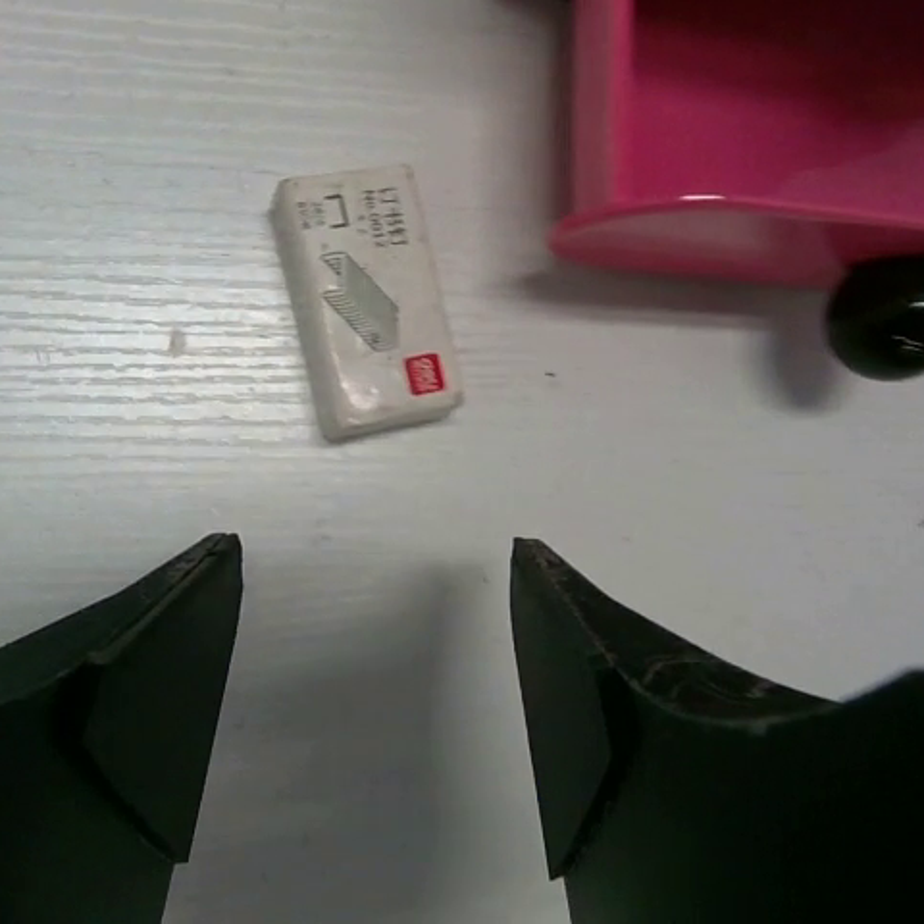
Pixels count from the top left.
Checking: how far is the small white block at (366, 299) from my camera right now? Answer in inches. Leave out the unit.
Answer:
6.5
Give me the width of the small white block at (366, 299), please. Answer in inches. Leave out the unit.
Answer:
1.3
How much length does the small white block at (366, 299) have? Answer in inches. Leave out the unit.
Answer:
2.2
